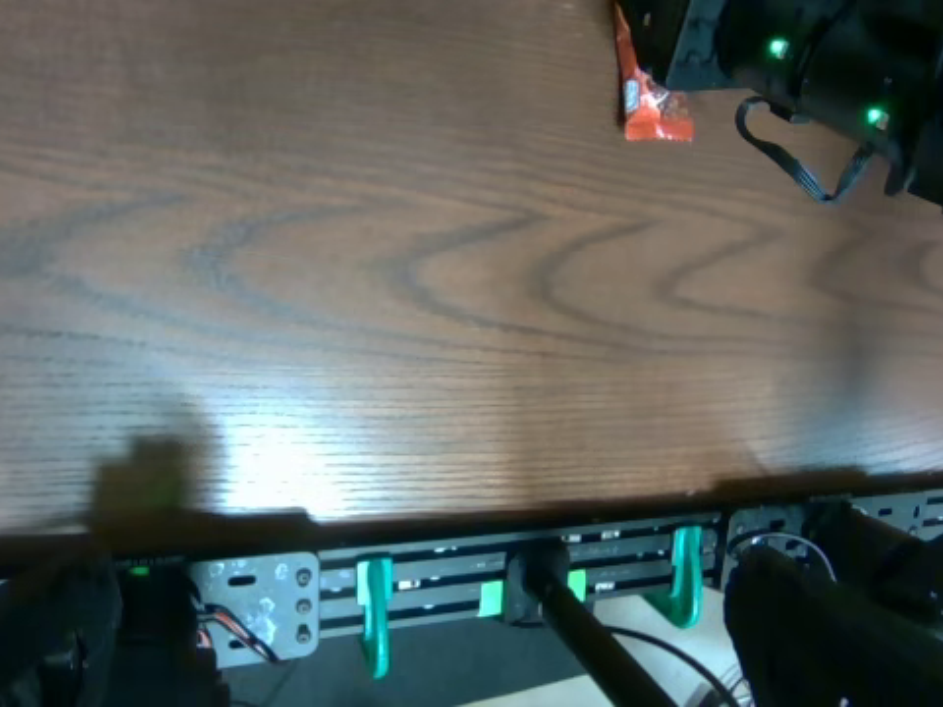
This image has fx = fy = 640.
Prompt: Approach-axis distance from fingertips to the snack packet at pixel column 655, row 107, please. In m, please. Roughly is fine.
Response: 0.36 m

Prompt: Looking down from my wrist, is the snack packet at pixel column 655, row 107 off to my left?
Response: nope

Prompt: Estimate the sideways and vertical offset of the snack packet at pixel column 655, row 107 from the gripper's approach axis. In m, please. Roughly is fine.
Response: right 0.15 m / up 0.04 m

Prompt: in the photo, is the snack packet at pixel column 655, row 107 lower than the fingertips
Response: nope

